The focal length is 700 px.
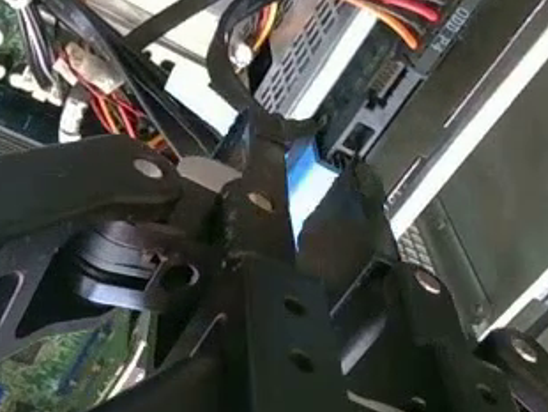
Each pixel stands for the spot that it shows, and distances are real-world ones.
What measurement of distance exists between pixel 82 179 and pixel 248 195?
31 mm

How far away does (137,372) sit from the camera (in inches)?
12.40

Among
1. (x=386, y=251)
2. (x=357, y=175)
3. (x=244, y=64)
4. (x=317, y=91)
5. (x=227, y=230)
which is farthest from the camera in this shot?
(x=244, y=64)

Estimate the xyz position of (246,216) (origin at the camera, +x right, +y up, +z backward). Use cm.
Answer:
(-0.4, -0.2, -11.2)

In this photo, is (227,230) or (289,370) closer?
(289,370)

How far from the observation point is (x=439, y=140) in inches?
7.19

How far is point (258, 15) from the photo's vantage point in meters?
0.241

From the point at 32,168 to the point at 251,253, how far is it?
33mm

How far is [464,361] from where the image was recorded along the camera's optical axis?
0.098 m

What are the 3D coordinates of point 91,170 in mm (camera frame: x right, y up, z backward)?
(-26, 5, -101)

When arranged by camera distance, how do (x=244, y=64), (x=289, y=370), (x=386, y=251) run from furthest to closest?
(x=244, y=64), (x=386, y=251), (x=289, y=370)

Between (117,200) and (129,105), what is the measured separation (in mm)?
170

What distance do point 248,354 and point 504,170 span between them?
0.210 m

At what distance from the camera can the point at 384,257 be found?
0.126 metres

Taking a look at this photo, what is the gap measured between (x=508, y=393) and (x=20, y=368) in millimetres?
364

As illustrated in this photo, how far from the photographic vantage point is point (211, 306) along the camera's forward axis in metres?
0.099

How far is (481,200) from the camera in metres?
0.272

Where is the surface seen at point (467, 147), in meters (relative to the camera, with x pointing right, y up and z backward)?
(0.049, 0.015, -0.181)

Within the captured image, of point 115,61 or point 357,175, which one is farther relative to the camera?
point 115,61

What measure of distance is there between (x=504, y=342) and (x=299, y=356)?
0.051 meters

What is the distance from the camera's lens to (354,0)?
16.2 centimetres

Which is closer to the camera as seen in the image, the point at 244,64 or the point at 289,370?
the point at 289,370

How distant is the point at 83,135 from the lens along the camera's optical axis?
0.852 ft
